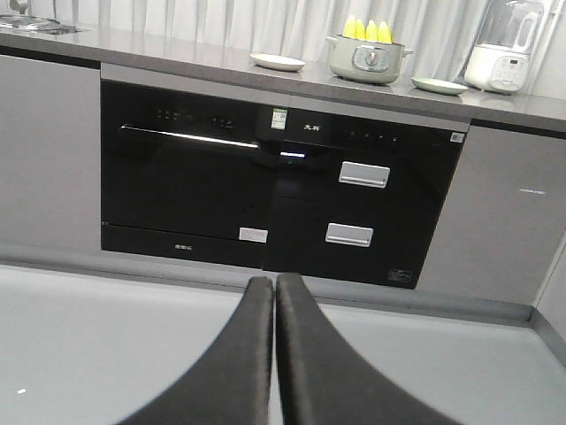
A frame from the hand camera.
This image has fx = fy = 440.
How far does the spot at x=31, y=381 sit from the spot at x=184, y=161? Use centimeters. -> around 74.7 cm
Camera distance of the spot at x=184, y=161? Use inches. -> around 57.1 in
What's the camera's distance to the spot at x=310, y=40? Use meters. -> around 1.905 m
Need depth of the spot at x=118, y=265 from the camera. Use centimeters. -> around 162.4 cm
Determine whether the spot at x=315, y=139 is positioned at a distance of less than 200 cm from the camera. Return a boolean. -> true
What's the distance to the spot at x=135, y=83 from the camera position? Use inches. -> around 53.2 in
